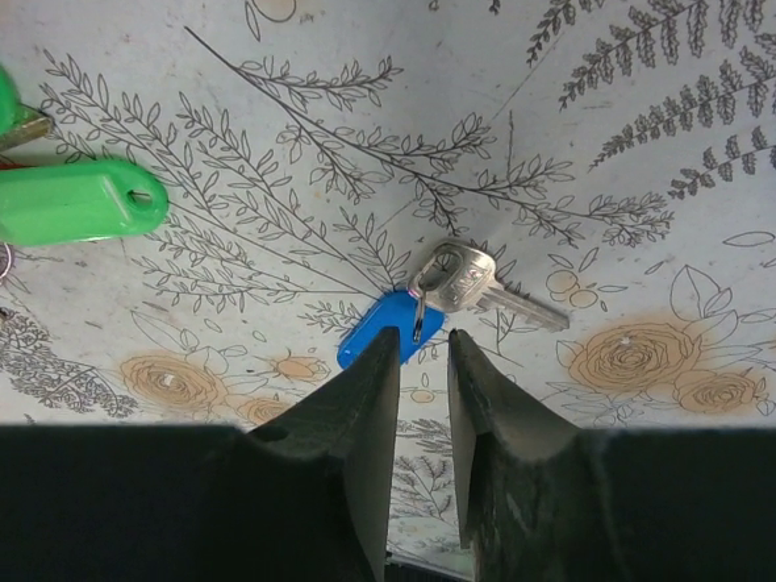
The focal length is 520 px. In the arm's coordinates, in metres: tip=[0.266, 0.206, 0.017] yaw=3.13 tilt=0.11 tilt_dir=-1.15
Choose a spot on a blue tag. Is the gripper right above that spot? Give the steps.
Blue tag: pixel (396, 308)
Going straight down, the gripper lands at: (425, 311)
Gap right in the image ≈ -0.008 m
Gap up in the image ≈ 0.001 m
Image right, in the arm's axes = (cos(yaw), sin(yaw)) = (cos(3.13), sin(3.13)) = (-1.000, 0.012)
Image up, in the arm's axes = (-sin(yaw), cos(yaw)) = (-0.012, -1.000)
Move = gap right × image right + gap up × image up = -0.008 × (-1.000, 0.012) + 0.001 × (-0.012, -1.000) = (0.008, -0.001) m
Goal = tip + move = (0.266, 0.206) + (0.008, -0.001) = (0.274, 0.205) m
Distance to move = √(0.008² + (-0.001)²) = 0.008 m
Lined up (within 0.02 m)? 0.008 < 0.02, so yes
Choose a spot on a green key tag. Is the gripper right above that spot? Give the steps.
Green key tag: pixel (100, 199)
Going straight down, the gripper lands at: (425, 311)
Gap right in the image ≈ -0.081 m
Gap up in the image ≈ 0.041 m
Image right, in the arm's axes = (cos(yaw), sin(yaw)) = (cos(3.13), sin(3.13)) = (-1.000, 0.012)
Image up, in the arm's axes = (-sin(yaw), cos(yaw)) = (-0.012, -1.000)
Move = gap right × image right + gap up × image up = -0.081 × (-1.000, 0.012) + 0.041 × (-0.012, -1.000) = (0.081, -0.042) m
Goal = tip + move = (0.266, 0.206) + (0.081, -0.042) = (0.347, 0.164) m
Distance to move = √(0.081² + (-0.042)²) = 0.091 m
Lined up (within 0.02 m)? 0.091 ≥ 0.02, so no
